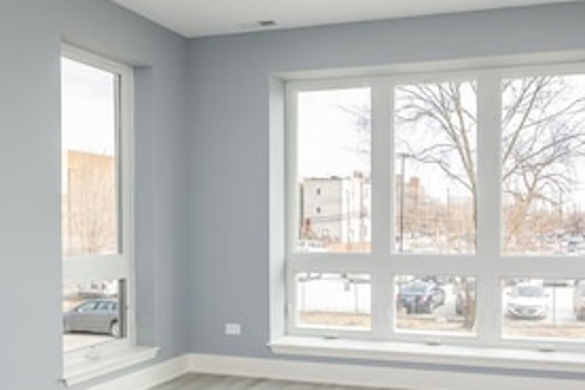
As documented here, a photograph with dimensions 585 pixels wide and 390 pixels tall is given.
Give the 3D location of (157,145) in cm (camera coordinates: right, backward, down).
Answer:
(-96, -493, -36)

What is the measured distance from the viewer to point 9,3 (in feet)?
12.5

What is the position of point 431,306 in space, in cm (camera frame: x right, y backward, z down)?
(108, -466, 86)

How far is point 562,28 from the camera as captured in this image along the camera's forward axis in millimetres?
4084

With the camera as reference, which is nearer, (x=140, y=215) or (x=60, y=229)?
(x=60, y=229)

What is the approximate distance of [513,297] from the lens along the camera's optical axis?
14.4 ft

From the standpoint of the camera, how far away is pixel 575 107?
4271 millimetres

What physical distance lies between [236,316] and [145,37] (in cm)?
220

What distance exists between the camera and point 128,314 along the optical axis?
191 inches

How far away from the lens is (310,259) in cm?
508

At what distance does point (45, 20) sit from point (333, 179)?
2.21 meters

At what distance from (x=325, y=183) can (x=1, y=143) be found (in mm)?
2286

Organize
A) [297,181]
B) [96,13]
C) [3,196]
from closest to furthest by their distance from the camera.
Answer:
[3,196]
[96,13]
[297,181]

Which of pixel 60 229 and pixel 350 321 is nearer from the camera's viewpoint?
pixel 60 229

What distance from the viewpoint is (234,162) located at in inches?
203

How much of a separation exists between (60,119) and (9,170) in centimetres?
51

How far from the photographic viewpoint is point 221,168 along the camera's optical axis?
204 inches

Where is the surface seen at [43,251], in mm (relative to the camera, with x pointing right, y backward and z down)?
(-1424, -3934, 344)

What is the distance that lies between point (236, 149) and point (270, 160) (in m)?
0.31

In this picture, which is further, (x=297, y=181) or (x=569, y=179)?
(x=297, y=181)

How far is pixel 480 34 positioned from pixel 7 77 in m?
2.95

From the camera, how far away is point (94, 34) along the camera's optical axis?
4386mm

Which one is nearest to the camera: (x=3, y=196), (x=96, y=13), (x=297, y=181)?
(x=3, y=196)
